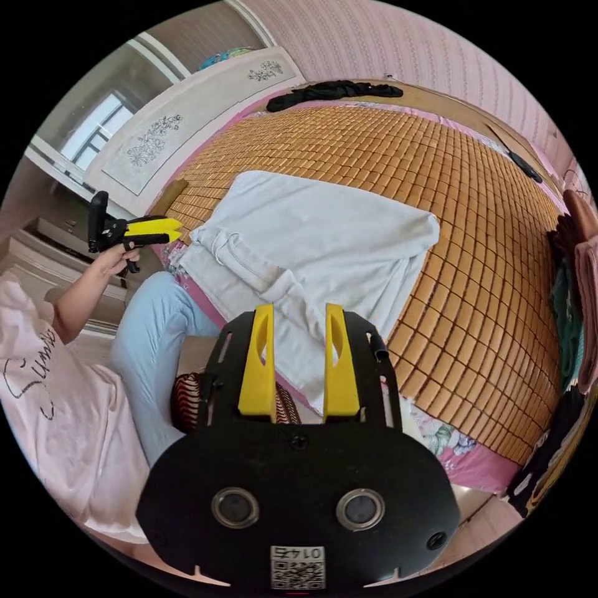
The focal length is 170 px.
Q1. Is the surface at (348,265) located more distant from the camera compared to the surface at (293,253)?
A1. no

Q2. How much is the distance from the surface at (189,382) to the surface at (348,265)?
A2. 16.3 inches

Q3. Give me the depth of the surface at (189,382).
A3. 13.3 inches

Q4. Camera distance of the surface at (409,307)?
A4. 8.1 inches

Q5. From the surface at (429,314), how far is the surface at (409,307)?
A5. 1.2 inches

